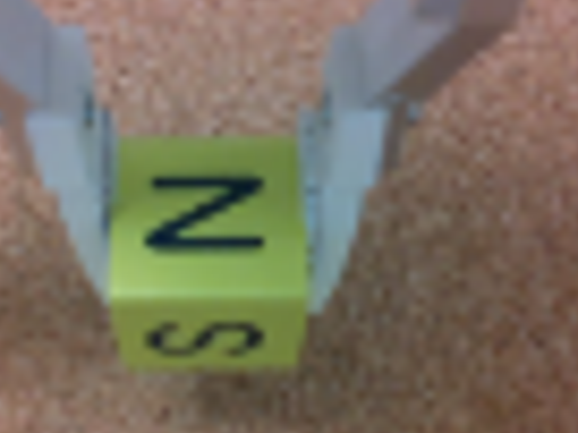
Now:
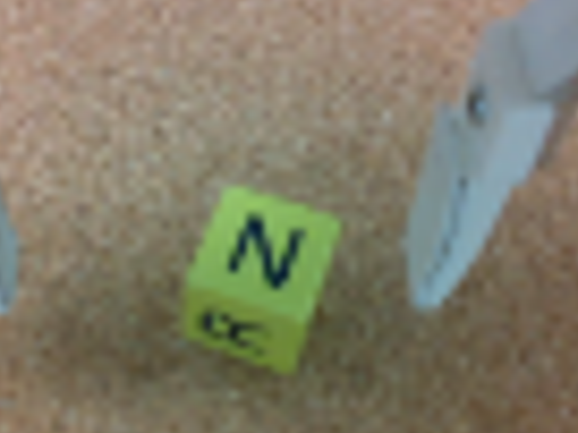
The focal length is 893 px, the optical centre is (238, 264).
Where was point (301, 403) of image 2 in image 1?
[271, 391]
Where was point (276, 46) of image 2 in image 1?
out of view
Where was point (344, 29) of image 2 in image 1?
out of view
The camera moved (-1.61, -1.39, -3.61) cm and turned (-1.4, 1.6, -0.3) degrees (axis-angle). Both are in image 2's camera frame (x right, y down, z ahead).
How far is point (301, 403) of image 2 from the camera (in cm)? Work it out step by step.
Same point in image 1: (271, 391)
Lens distortion: small
With the camera's turn undone = (271, 391) rotated by (1.4, -1.6, 0.3) degrees = (245, 369)
Disparity in x = 245 − 301 = -56 px
Pixels from centre = 245 − 238 = 7 px
Depth = (focal length × move right − pixels from centre × move ahead) ÷ disparity = (893 × (-1.61) − 7 × (-3.61)) ÷ (-56) = (-1437.73 − (-25.27)) ÷ (-56) = -1412.46 ÷ (-56) = 25.2 cm
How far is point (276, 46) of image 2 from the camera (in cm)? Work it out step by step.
Same point in image 1: out of view, so can't triangulate
Depth ≈ 32.2 cm
